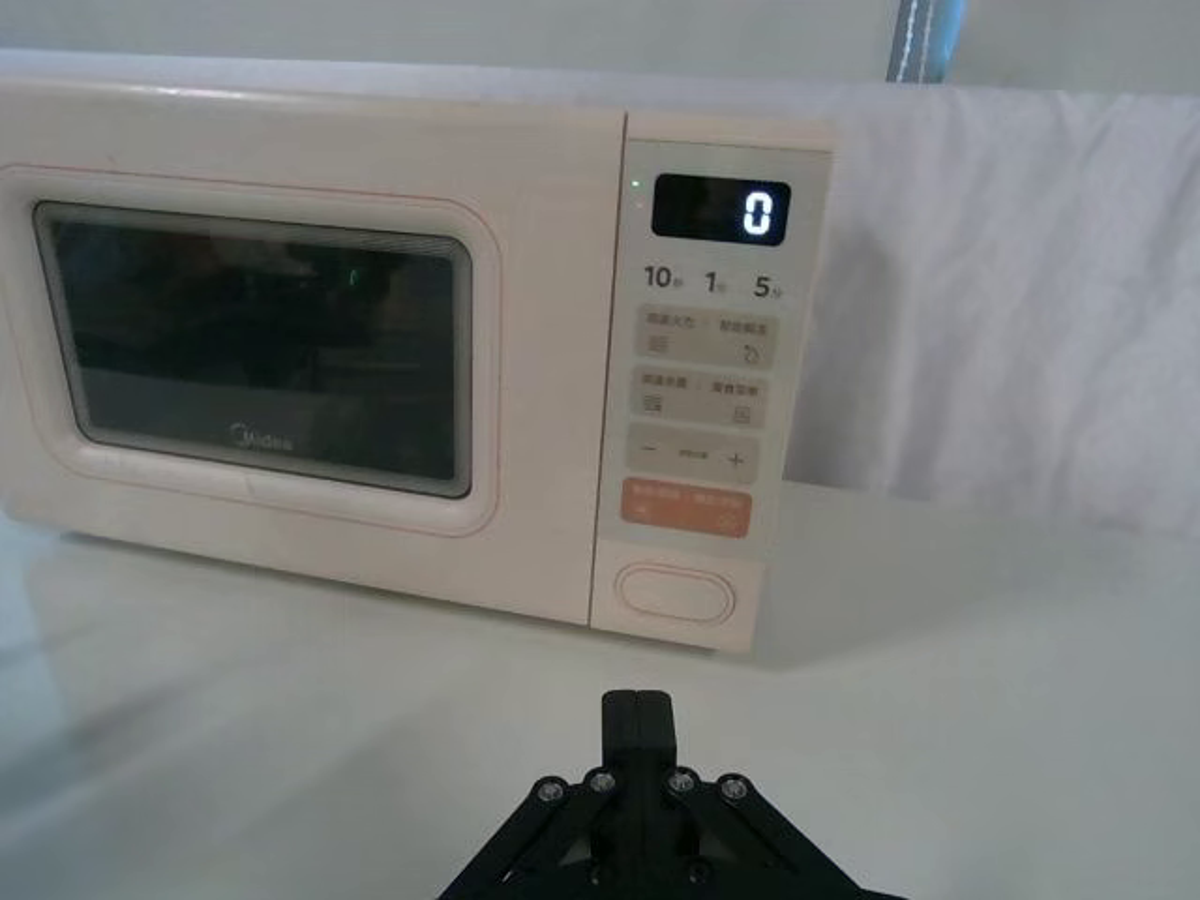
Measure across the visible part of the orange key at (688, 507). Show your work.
Physical size ~ 5.9 cm
Opposite edges: (621, 498), (749, 516)
Size in the image = sqrt((749 - 621)**2 + (516 - 498)**2) = 129 px
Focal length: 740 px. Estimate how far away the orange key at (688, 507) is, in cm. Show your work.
Distance = focal length * physical size / size in the image = 740 * 5.9 / 129 = 33.8 cm
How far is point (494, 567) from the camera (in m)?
0.371
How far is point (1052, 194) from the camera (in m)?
0.558
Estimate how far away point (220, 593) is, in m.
0.396
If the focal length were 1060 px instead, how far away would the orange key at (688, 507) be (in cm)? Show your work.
Distance = focal length * physical size / size in the image = 1060 * 5.9 / 129 = 48.5 cm
